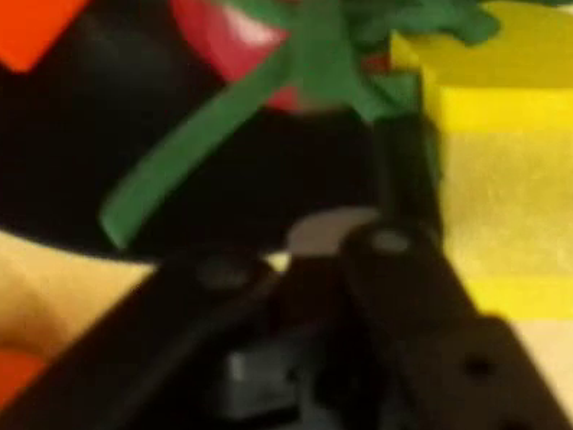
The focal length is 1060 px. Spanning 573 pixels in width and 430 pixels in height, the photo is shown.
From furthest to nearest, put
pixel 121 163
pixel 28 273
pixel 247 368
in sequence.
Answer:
pixel 28 273 → pixel 121 163 → pixel 247 368

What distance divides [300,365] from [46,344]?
0.26 metres

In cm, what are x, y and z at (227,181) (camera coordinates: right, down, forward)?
(-1.5, -0.9, 27.1)

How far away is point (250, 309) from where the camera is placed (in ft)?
0.38

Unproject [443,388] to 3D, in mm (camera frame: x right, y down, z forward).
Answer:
(14, 15, 91)

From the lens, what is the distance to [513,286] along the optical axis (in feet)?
0.53

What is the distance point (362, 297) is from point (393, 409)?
0.64 inches

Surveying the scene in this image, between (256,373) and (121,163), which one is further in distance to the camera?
(121,163)

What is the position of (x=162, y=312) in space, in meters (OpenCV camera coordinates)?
(-0.013, 0.010, 0.112)

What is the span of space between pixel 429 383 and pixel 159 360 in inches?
1.07

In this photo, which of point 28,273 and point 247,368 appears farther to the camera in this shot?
point 28,273

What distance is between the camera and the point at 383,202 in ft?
0.46

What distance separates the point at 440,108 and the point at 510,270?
29mm

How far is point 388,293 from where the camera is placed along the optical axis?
112mm

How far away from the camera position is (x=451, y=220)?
158 millimetres

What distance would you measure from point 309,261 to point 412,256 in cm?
1.6

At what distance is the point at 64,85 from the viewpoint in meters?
0.28

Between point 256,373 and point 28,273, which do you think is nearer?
point 256,373

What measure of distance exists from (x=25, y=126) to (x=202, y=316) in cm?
16.9

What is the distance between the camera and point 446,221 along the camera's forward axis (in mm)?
158

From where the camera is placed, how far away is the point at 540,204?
157 mm

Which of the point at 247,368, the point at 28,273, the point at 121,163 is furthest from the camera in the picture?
the point at 28,273

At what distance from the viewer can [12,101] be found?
267 millimetres
